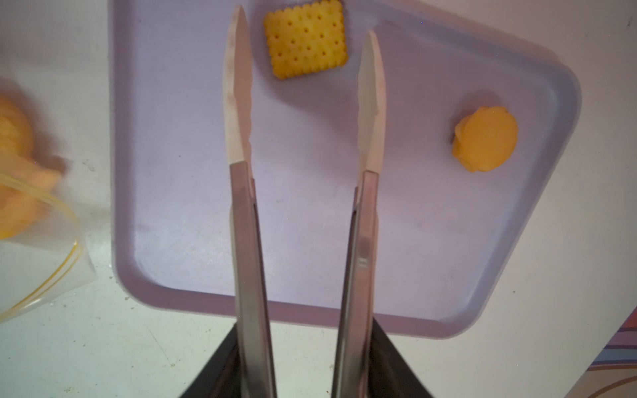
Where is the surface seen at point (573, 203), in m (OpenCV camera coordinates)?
(0.239, 0.004, 0.201)

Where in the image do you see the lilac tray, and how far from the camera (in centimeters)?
(192, 241), 17.2 centimeters

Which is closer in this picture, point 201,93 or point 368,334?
point 368,334

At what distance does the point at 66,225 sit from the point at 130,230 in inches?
1.69

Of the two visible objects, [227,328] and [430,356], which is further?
[430,356]

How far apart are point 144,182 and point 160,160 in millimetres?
20

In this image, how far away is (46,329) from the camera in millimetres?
182

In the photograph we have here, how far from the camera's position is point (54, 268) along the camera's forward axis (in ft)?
0.550

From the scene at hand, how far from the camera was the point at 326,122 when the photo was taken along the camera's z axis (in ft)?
0.518

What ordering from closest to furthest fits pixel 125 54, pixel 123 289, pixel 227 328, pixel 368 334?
pixel 368 334
pixel 125 54
pixel 123 289
pixel 227 328

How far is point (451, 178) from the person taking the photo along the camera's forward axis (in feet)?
0.594

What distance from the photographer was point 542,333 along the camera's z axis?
9.79 inches

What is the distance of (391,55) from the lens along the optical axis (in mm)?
151

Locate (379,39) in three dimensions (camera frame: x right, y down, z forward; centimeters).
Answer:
(4.6, -9.8, 14.7)

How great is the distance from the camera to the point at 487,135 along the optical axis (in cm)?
15.9

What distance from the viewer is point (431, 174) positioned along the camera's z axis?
0.178 m

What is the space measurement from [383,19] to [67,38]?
0.190 metres

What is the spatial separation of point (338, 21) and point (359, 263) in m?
0.134
